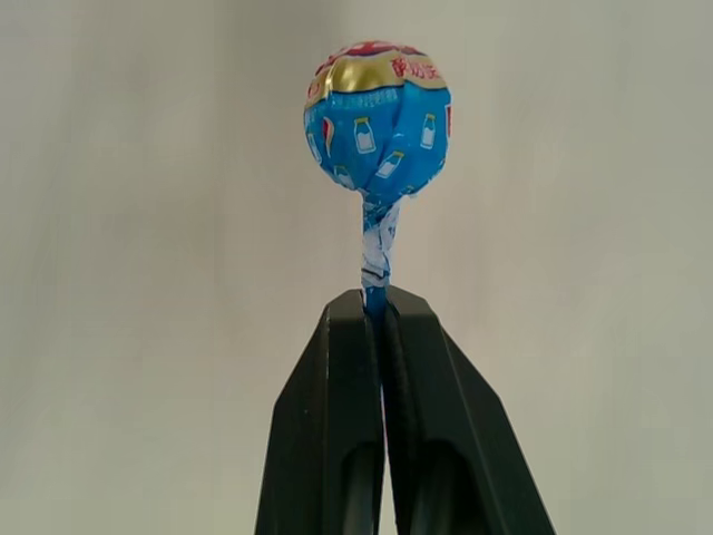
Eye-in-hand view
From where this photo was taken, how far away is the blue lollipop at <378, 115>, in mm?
82 mm from the camera.
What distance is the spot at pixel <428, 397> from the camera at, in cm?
Around 6.3 cm.
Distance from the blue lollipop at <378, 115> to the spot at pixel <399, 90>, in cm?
My estimate is 0.6 cm.
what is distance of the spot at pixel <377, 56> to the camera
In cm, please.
Depth: 8.4 cm.
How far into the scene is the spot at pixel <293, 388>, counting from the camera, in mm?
About 68 mm from the camera.
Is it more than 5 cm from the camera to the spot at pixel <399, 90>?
Yes.
